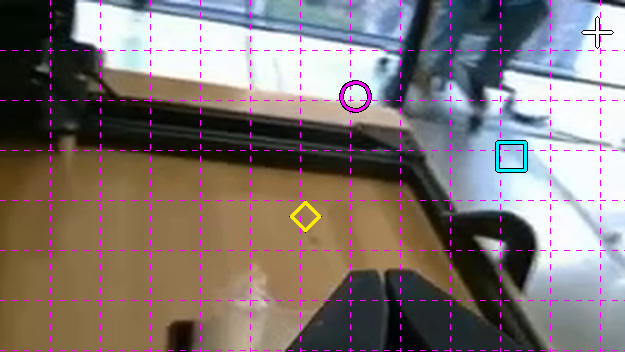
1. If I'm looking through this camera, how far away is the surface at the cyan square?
3.16m
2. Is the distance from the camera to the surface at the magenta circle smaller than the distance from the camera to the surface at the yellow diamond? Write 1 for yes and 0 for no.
0
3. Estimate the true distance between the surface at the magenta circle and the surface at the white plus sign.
1.47m
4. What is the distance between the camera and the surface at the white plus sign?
3.83m
